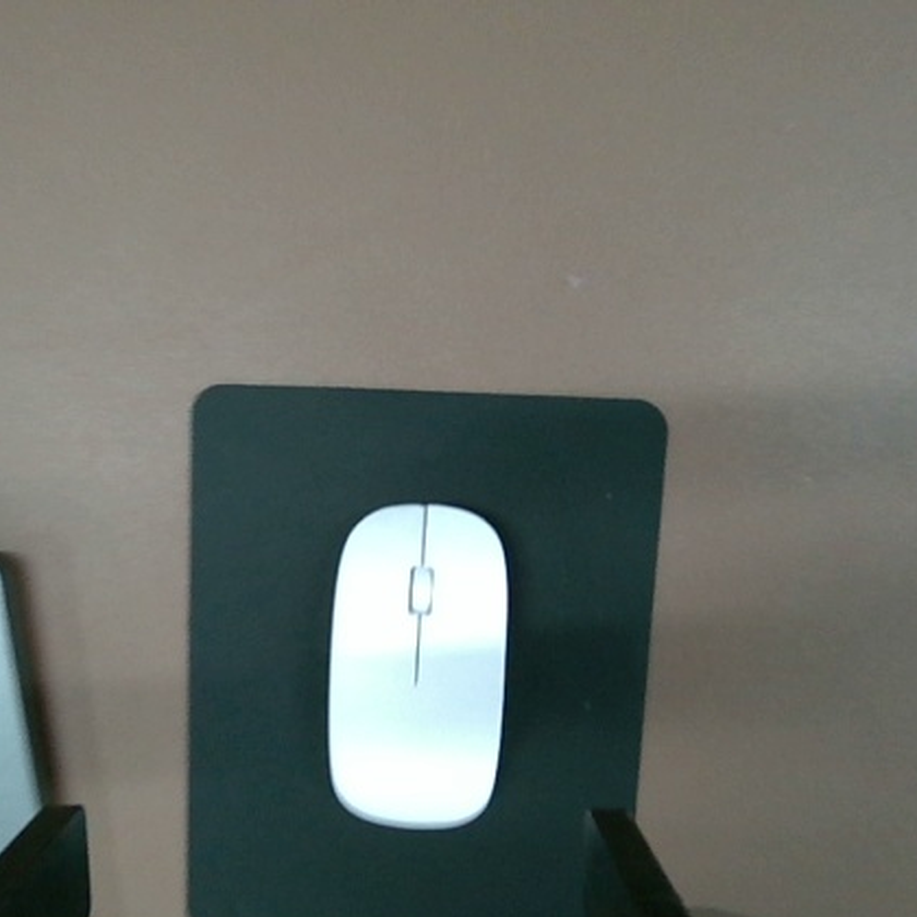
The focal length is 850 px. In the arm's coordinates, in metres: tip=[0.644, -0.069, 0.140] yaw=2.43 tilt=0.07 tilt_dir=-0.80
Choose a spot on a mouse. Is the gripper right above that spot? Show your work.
Mouse: pixel (418, 642)
Going straight down, the gripper lands at: (386, 686)
Gap right in the image ≈ 0.011 m
Gap up in the image ≈ 0.015 m
Image right, in the arm's axes = (cos(yaw), sin(yaw)) = (cos(2.43), sin(2.43)) = (-0.757, 0.653)
Image up, in the arm's axes = (-sin(yaw), cos(yaw)) = (-0.653, -0.757)
Move = gap right · image right + gap up · image up = 0.011 · (-0.757, 0.653) + 0.015 · (-0.653, -0.757) = (-0.018, -0.004) m
New position = tip + move = (0.644, -0.069) + (-0.018, -0.004) = (0.626, -0.073) m
Length of the move = √((-0.018)² + (-0.004)²) = 0.018 m
Lined up (within 0.02 m)? 0.018 < 0.02, so yes
